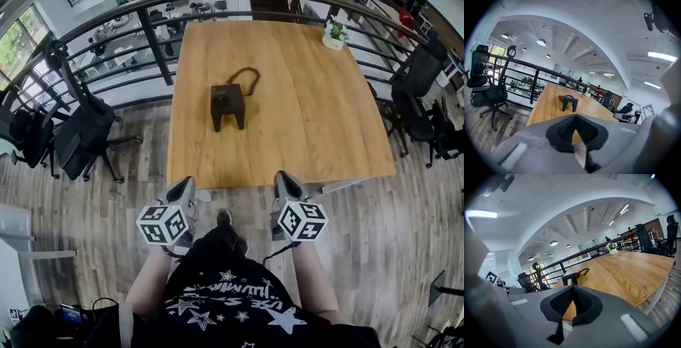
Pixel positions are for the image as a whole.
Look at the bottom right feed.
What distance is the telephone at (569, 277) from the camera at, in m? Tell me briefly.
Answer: Roughly 0.36 metres from the viewpoint.
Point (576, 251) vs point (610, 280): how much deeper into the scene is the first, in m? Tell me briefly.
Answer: Approximately 5.90 metres.
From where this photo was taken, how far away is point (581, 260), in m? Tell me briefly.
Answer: That's 6.36 metres.
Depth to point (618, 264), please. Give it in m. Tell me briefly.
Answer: Around 0.36 metres.
